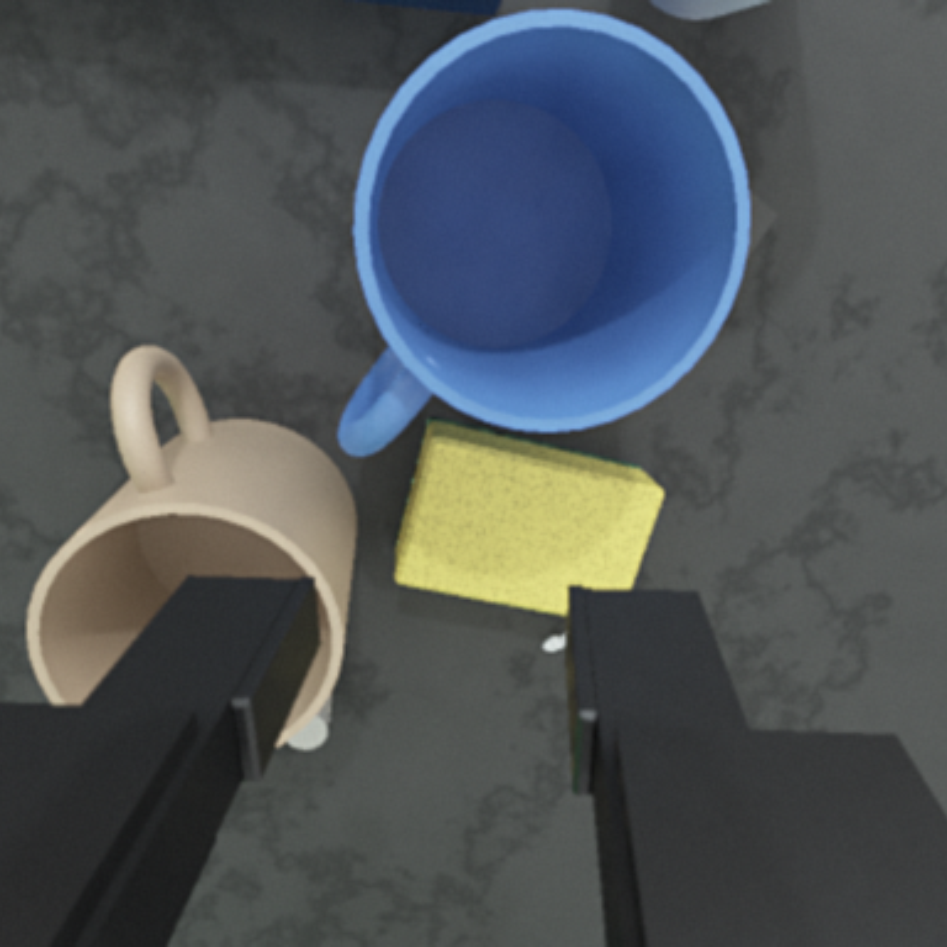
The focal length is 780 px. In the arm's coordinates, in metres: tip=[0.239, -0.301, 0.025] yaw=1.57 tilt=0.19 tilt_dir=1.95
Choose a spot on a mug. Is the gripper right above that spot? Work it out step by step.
Mug: at (543, 228)
Where the gripper would land: (416, 403)
Gap right in the picture ≈ 0.050 m
Gap up in the picture ≈ 0.043 m
Picture right, in the arm's axes = (cos(yaw), sin(yaw)) = (cos(1.57), sin(1.57)) = (0.001, 1.000)
Picture up, in the arm's axes = (-sin(yaw), cos(yaw)) = (-1.000, 0.001)
Move = gap right * picture right + gap up * picture up = 0.050 * (0.001, 1.000) + 0.043 * (-1.000, 0.001) = (-0.043, 0.050) m
New position = tip + move = (0.239, -0.301) + (-0.043, 0.050) = (0.196, -0.251) m
Distance to move = sqrt((-0.043)^2 + 0.050^2) = 0.066 m
Lined up (within 0.02 m)? 0.066 >= 0.02, so no
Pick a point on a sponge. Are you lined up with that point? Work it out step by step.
Sponge: at (521, 519)
Where the gripper would land: (416, 403)
Gap right in the picture ≈ 0.039 m
Gap up in the picture ≈ -0.060 m
Picture right, in the arm's axes = (cos(yaw), sin(yaw)) = (cos(1.57), sin(1.57)) = (0.001, 1.000)
Picture up, in the arm's axes = (-sin(yaw), cos(yaw)) = (-1.000, 0.001)
Move = gap right * picture right + gap up * picture up = 0.039 * (0.001, 1.000) + (-0.060) * (-1.000, 0.001) = (0.060, 0.039) m
New position = tip + move = (0.239, -0.301) + (0.060, 0.039) = (0.299, -0.262) m
Distance to move = sqrt(0.060^2 + 0.039^2) = 0.072 m
Lined up (within 0.02 m)? 0.072 >= 0.02, so no
